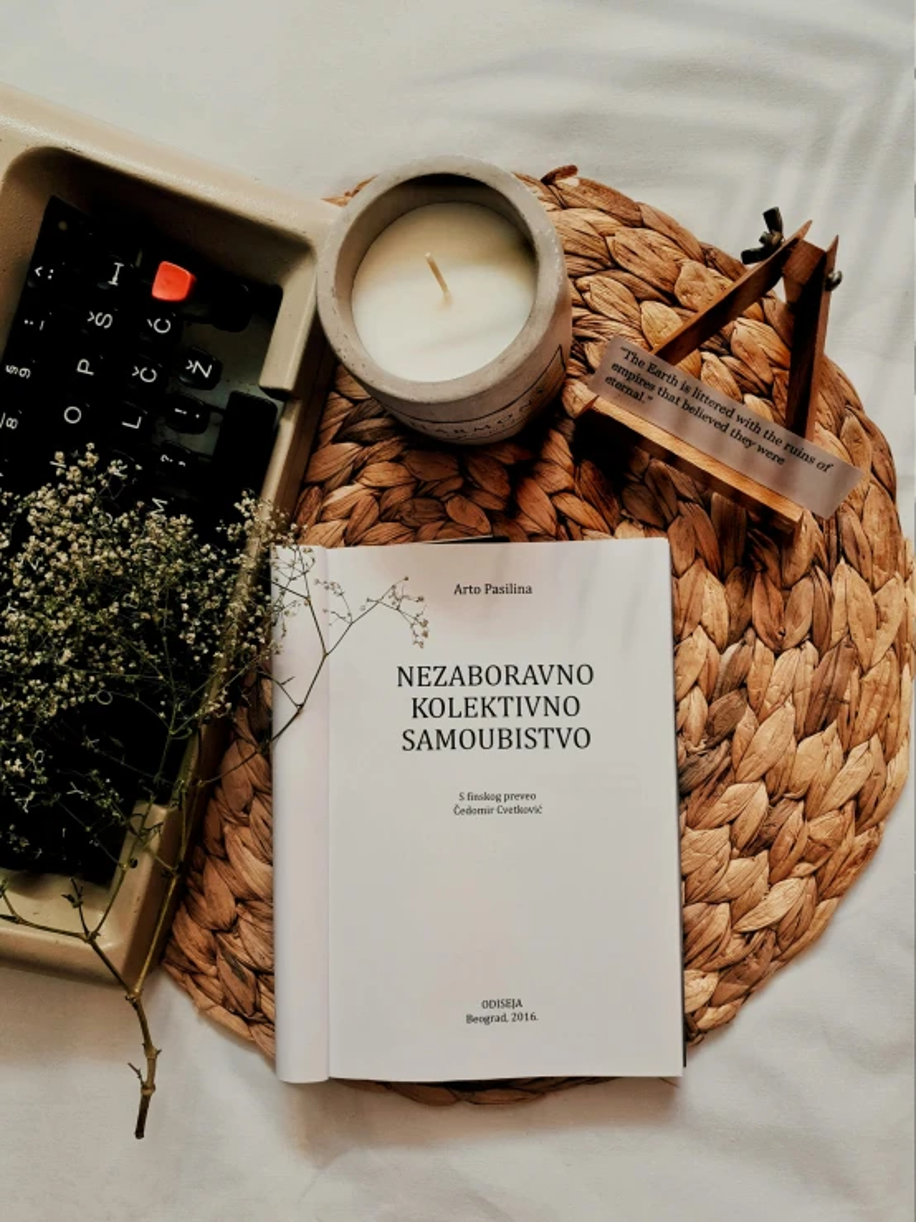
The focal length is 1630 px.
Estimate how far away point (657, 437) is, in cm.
60.9
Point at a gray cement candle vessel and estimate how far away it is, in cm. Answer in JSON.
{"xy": [496, 379], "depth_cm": 55.3}
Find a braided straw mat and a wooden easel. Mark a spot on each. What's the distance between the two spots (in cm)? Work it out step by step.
Braided straw mat: at (734, 629), depth: about 63.3 cm
Wooden easel: at (804, 361), depth: about 61.4 cm
Difference in the image plane: about 10.3 cm
Depth difference = 63.3 - 61.4 = 1.9 cm
Distance = sqrt(difference in the image plane^2 + depth difference^2) = sqrt(10.3^2 + 1.9^2) = 10.5 cm
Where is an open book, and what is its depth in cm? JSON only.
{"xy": [477, 812], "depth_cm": 62.9}
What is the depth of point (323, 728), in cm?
63.2
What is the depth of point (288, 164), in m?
0.682
